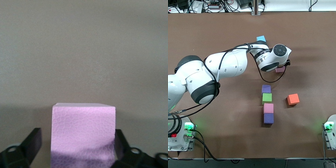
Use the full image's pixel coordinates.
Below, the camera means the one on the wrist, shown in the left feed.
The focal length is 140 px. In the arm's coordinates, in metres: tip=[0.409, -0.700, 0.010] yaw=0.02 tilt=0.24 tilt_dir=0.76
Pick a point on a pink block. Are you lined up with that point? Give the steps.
Pink block: at (83, 134)
Where the gripper would land: (78, 136)
Error right in the image ≈ 0.001 m
Error up in the image ≈ 0.013 m
Image right, in the arm's axes = (cos(yaw), sin(yaw)) = (cos(0.02), sin(0.02)) = (1.000, 0.020)
Image up, in the arm's axes = (-sin(yaw), cos(yaw)) = (-0.020, 1.000)
Move = error right × image right + error up × image up = 0.001 × (1.000, 0.020) + 0.013 × (-0.020, 1.000) = (0.001, 0.013) m
Target = tip + move = (0.409, -0.700) + (0.001, 0.013) = (0.410, -0.687) m
Length of the move = √(0.001² + 0.013²) = 0.013 m
Lined up (within 0.02 m)? 0.013 < 0.02, so yes
